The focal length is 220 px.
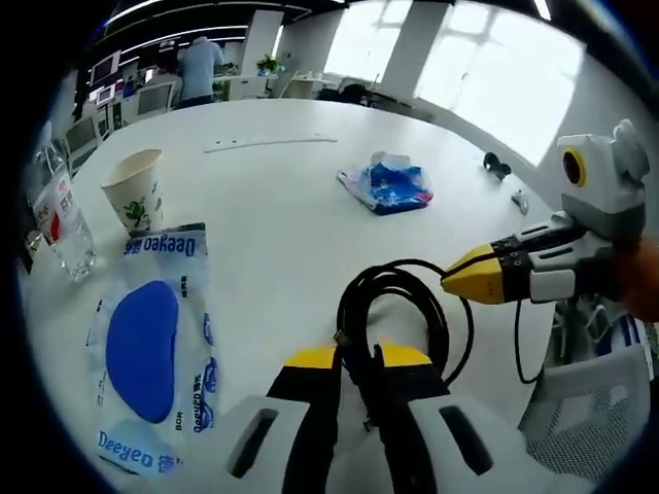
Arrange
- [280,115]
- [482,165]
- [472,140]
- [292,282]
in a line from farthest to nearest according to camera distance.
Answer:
[472,140] → [482,165] → [280,115] → [292,282]

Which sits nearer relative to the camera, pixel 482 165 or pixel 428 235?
pixel 428 235

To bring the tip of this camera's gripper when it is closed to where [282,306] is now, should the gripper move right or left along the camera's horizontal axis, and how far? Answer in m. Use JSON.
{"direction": "left", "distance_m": 0.051}

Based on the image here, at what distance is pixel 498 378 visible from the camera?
156 mm

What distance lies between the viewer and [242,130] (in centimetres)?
40.0

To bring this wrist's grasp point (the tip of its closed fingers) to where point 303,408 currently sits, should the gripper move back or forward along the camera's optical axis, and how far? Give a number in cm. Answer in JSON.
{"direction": "back", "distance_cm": 6.7}

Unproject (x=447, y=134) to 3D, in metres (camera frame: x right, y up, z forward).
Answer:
(0.662, 0.814, 1.222)

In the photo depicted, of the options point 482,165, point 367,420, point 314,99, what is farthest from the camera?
point 314,99

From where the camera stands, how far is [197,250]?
0.521 ft

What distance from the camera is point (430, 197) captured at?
0.338 m

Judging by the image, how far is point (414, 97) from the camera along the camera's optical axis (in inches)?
85.23

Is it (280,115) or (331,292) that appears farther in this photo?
(280,115)

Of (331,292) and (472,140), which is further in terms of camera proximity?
(472,140)

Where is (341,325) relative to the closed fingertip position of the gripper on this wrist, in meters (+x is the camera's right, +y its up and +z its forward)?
(-0.003, 0.002, 0.017)

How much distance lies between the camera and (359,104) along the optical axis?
84.91 inches

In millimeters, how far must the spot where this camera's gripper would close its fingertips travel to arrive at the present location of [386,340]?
56

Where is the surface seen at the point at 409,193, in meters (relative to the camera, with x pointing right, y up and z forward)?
(0.093, 0.093, 0.325)

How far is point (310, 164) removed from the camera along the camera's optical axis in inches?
13.30

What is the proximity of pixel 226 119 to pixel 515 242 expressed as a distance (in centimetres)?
66.8

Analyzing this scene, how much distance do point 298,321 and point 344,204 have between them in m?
0.171

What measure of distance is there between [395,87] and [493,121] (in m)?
1.419

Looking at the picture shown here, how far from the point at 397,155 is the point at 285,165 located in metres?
0.185

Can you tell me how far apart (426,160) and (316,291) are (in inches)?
20.66

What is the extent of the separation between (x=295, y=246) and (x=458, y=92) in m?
2.707

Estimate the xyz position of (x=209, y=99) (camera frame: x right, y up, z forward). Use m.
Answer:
(-1.511, 1.656, 1.523)

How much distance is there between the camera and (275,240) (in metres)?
0.207

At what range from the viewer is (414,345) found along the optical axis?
0.167 m
